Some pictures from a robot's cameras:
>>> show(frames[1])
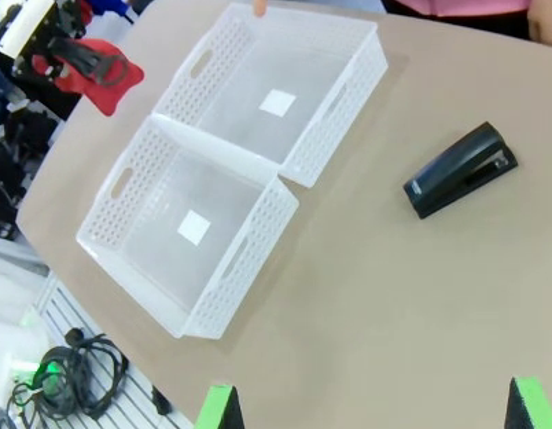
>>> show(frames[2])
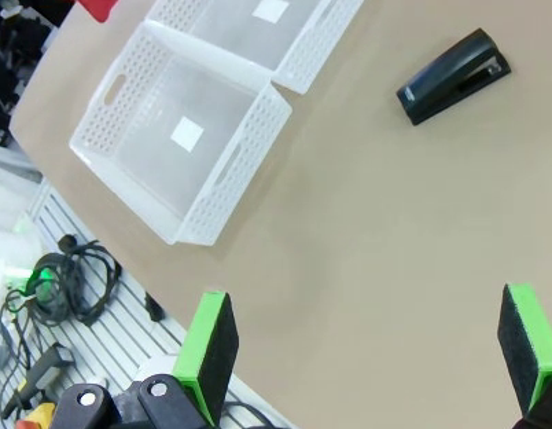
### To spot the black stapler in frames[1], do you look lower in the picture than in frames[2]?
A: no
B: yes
B

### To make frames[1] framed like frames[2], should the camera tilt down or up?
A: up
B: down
B

